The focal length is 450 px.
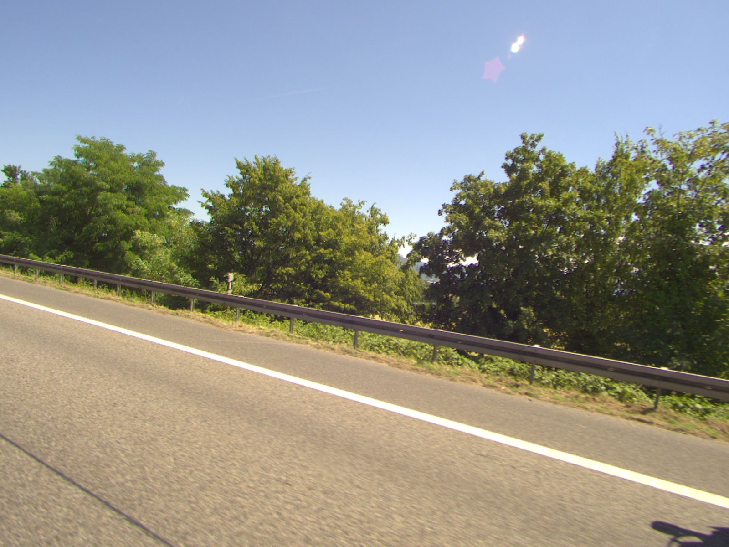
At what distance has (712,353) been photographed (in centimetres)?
1066

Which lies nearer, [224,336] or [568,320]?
[224,336]

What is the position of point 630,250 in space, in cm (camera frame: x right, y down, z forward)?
(797, -65, 1349)

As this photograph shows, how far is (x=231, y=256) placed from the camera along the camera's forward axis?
2115 centimetres

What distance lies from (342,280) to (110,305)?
820cm

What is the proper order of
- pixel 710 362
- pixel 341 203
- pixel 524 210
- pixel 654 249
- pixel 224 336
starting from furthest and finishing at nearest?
pixel 341 203, pixel 524 210, pixel 654 249, pixel 710 362, pixel 224 336

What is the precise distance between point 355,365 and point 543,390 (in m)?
3.55

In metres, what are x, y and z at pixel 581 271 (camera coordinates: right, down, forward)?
(6.22, -0.05, 12.93)

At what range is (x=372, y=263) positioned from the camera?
18.2 m

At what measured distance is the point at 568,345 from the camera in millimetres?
14937

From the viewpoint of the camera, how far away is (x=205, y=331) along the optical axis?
10575 millimetres

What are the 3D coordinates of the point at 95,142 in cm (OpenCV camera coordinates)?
(-1649, -768, 2771)

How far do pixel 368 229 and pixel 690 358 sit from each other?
13.8m

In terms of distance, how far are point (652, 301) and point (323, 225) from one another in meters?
12.2

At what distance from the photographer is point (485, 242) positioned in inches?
540

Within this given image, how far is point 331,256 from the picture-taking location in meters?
18.6

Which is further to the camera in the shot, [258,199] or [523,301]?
[258,199]

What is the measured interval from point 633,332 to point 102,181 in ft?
93.1

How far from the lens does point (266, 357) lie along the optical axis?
27.2ft

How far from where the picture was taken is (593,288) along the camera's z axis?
46.2ft

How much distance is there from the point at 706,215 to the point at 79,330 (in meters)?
14.7

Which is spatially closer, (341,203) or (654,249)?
(654,249)

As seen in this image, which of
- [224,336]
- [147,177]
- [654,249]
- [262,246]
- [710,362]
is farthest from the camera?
[147,177]
